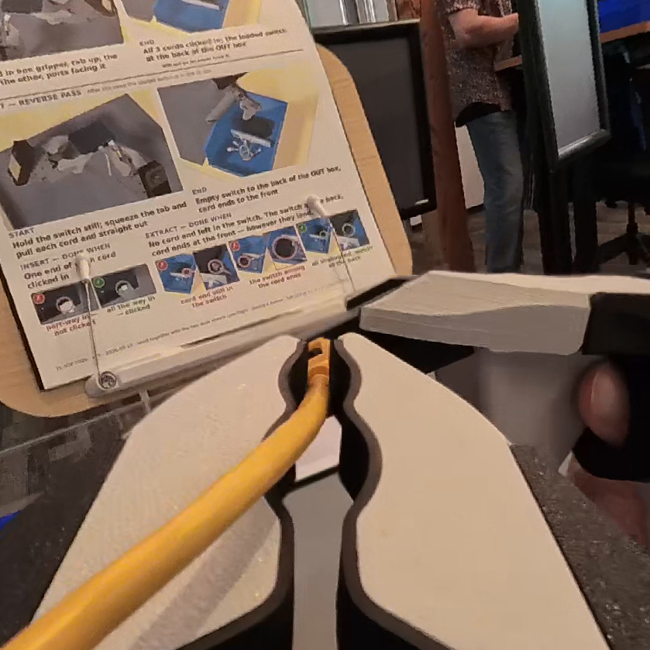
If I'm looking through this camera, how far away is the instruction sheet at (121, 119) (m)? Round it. Around 0.48m.
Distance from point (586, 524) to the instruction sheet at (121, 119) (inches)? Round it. 19in or so.
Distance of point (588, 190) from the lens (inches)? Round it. 104in.
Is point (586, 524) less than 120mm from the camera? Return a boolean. True
